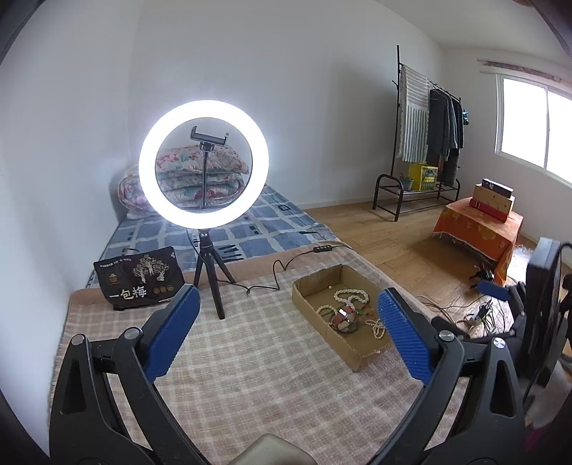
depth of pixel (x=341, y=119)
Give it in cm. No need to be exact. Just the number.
181
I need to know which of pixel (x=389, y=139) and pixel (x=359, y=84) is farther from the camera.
pixel (x=389, y=139)
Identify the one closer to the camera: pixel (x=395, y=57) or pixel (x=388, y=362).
pixel (x=388, y=362)
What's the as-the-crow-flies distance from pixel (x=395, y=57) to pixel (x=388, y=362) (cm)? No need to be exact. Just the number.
273
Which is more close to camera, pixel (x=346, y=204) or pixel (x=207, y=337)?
pixel (x=207, y=337)
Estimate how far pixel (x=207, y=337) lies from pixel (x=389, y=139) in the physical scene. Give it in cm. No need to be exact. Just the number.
243
